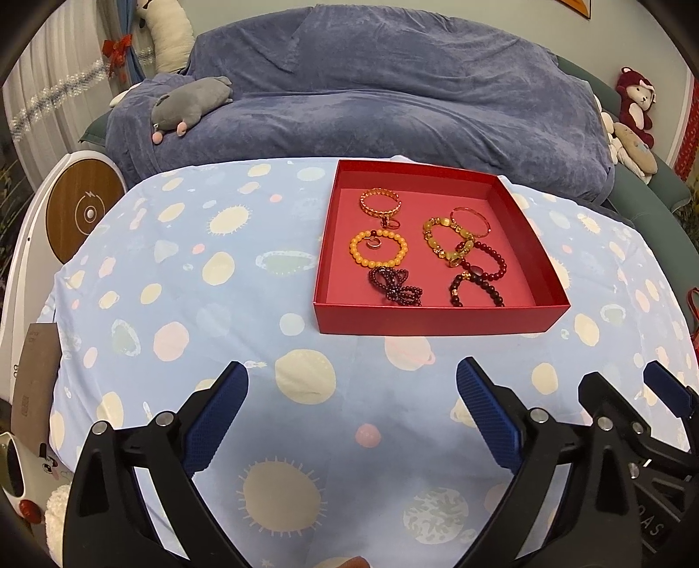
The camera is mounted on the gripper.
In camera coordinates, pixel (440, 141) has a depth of 30 inches.
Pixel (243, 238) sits 13 inches from the camera.
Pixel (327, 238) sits 10 inches from the camera.
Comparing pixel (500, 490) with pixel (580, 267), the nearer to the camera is pixel (500, 490).
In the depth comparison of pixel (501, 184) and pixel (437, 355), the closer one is pixel (437, 355).
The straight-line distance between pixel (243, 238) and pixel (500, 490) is 15 inches.
